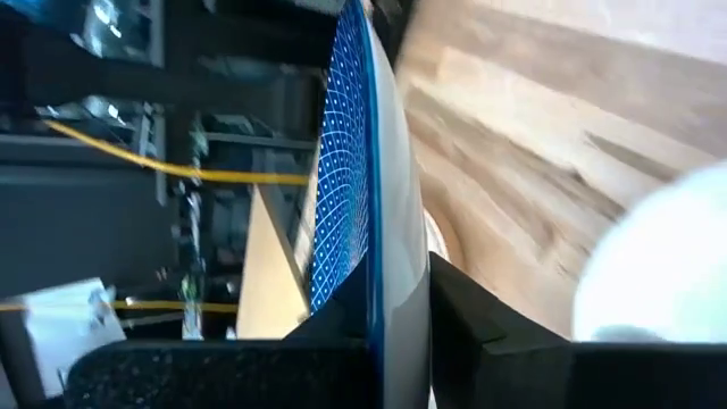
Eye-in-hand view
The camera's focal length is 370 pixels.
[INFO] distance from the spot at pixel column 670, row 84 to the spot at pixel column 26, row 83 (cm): 49
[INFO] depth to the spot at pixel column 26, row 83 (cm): 30
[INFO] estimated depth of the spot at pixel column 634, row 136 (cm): 26
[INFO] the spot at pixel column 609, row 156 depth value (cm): 27
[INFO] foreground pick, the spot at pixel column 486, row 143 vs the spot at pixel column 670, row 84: spot at pixel column 670, row 84
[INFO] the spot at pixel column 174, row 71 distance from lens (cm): 38
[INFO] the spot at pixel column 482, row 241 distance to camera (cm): 38
